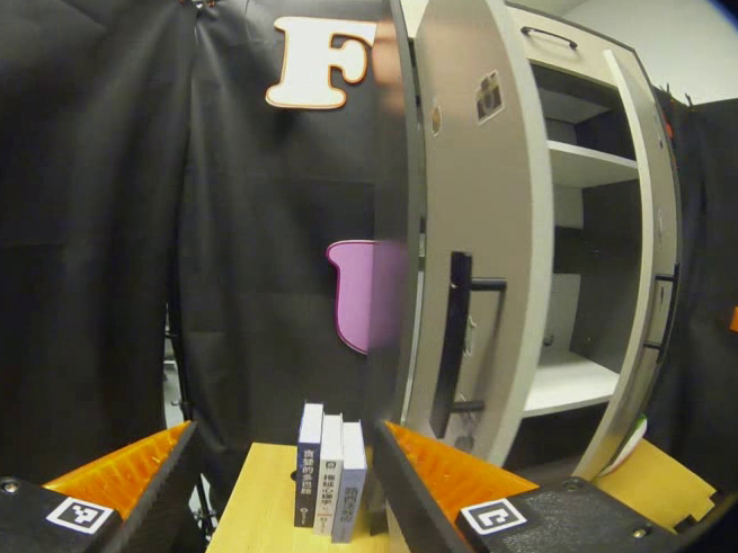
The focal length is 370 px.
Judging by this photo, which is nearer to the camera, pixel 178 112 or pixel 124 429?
pixel 124 429

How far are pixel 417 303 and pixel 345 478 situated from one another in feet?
1.090

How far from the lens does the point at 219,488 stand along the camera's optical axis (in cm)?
82.0

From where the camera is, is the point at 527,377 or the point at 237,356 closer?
the point at 527,377

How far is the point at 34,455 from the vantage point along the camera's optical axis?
255 mm

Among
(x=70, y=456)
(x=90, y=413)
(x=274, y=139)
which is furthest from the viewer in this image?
(x=274, y=139)

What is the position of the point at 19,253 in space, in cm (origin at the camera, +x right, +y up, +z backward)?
(-38.4, 2.8, -26.0)

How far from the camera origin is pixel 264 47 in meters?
0.656

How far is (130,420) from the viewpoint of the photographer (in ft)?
1.591

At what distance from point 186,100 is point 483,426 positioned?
2.685 ft

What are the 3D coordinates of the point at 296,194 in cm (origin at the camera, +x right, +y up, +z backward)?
(-15.1, 20.2, -74.6)

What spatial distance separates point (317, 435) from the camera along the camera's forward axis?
0.545 meters

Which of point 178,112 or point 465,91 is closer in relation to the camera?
point 465,91

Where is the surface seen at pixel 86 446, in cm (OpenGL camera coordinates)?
(-39.4, -29.6, -35.0)

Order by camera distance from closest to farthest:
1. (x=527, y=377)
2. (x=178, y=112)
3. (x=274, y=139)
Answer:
1. (x=527, y=377)
2. (x=178, y=112)
3. (x=274, y=139)

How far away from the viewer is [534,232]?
19.1 centimetres

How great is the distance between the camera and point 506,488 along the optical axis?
0.089 meters

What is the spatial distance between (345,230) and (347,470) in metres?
0.539

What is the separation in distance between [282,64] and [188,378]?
85.6 cm

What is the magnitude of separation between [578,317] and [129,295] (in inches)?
37.37

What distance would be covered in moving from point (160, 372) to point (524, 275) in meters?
0.681

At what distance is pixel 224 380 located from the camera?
754 millimetres

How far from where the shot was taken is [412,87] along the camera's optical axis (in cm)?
40.6
